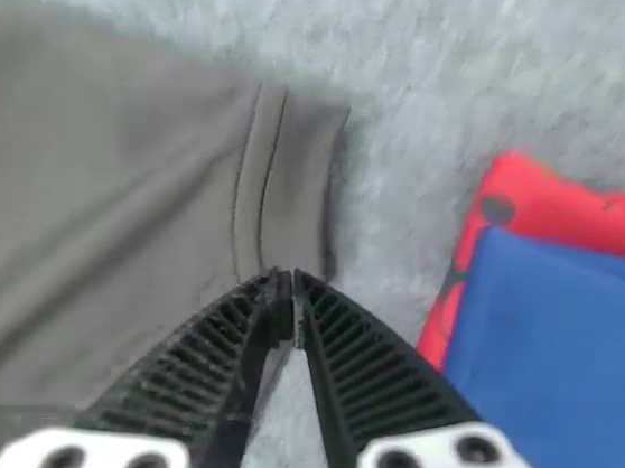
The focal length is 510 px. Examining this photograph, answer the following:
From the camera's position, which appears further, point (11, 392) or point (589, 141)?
point (11, 392)

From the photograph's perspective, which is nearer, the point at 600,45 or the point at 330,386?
the point at 330,386

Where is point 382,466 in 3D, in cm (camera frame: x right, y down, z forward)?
(1.0, 3.4, 7.5)

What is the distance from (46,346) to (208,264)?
0.07m

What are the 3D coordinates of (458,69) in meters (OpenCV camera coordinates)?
(0.043, -0.049, 0.149)

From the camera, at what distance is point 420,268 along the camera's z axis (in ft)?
0.56

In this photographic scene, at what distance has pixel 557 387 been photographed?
0.474 feet

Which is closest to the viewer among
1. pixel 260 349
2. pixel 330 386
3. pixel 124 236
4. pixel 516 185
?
pixel 330 386

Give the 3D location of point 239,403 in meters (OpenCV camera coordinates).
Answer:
(-0.014, 0.032, 0.098)

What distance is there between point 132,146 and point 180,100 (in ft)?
0.07

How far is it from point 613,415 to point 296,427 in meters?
0.10

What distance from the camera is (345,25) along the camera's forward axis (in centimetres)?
14.6

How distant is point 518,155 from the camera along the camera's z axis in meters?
0.14

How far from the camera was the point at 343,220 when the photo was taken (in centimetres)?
16.6

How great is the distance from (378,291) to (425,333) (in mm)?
21

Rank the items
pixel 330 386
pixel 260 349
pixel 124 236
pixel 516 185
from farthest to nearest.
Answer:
pixel 124 236 → pixel 516 185 → pixel 260 349 → pixel 330 386

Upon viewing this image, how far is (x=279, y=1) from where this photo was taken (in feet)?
0.47

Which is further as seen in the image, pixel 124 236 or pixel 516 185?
pixel 124 236

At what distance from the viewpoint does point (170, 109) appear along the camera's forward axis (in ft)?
0.51

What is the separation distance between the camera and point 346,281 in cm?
17.3

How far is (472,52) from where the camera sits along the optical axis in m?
0.15

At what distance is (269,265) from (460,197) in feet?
0.22

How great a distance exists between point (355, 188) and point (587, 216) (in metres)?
0.07
